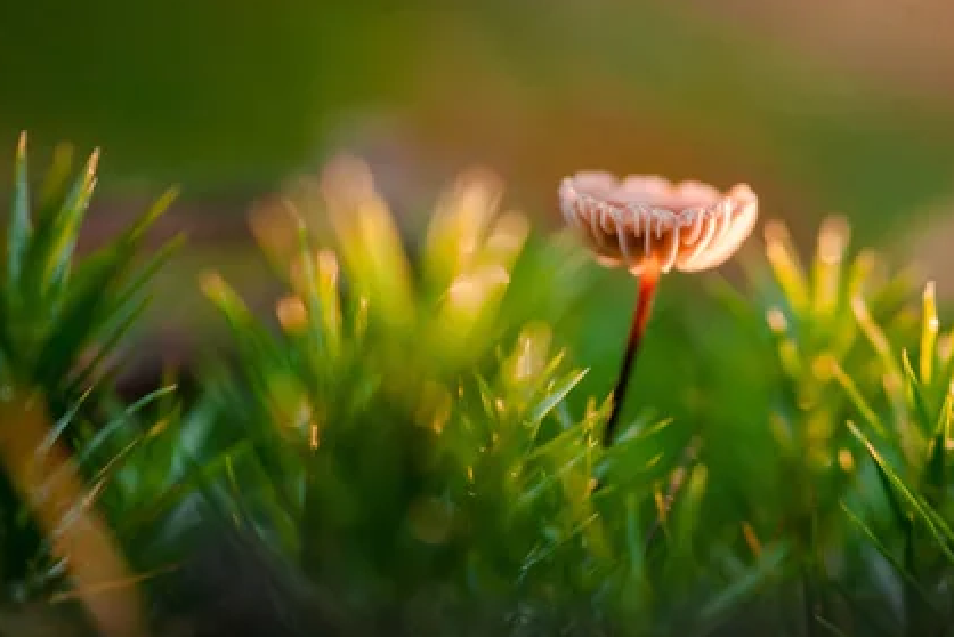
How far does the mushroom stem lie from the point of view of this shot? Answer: 10.8 centimeters.
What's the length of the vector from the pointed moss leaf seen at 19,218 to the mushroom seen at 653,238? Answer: 3.8 centimeters.
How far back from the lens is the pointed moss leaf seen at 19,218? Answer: 9.2 centimeters.
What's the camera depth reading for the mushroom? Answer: 11.0 centimeters.
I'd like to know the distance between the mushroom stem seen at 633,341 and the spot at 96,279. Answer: 3.3 centimeters.
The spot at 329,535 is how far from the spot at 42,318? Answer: 2.0 centimeters.
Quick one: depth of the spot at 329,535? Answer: 8.3 centimeters.
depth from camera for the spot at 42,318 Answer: 9.0 centimeters.
